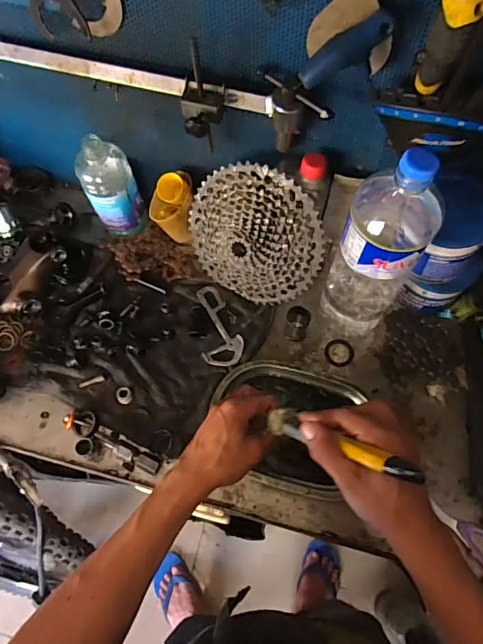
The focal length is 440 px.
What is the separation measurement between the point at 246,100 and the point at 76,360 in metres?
0.397

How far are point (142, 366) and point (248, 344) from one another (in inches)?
6.04

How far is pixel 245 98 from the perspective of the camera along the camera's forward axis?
1.590 feet

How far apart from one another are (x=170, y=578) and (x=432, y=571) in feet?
3.509

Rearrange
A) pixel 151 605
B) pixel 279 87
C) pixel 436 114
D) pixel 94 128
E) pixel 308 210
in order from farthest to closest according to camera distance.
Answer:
pixel 151 605
pixel 94 128
pixel 308 210
pixel 279 87
pixel 436 114

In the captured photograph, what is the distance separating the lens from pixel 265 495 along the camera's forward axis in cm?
55.7

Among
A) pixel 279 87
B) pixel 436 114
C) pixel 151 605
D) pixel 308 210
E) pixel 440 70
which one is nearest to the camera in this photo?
pixel 440 70

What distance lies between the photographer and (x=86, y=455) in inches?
22.38

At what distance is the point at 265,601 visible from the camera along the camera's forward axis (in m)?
1.242

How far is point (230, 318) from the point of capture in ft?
2.129

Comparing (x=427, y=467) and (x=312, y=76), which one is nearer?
(x=312, y=76)

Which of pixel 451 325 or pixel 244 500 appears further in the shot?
pixel 451 325

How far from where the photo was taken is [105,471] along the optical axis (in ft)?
1.868

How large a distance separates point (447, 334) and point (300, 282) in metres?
0.225

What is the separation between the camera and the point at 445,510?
541mm

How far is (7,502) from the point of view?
0.801 meters

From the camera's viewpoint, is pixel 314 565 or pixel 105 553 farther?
pixel 314 565

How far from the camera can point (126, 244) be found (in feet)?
2.271

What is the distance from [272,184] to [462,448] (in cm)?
41.7

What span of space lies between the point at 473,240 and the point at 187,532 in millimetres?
1154

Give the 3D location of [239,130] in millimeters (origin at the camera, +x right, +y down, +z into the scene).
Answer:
(-3, -237, 547)

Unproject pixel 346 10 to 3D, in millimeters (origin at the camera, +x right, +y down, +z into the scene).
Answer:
(92, -273, 388)

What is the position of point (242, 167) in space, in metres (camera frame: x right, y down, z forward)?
(0.001, -0.197, 0.565)
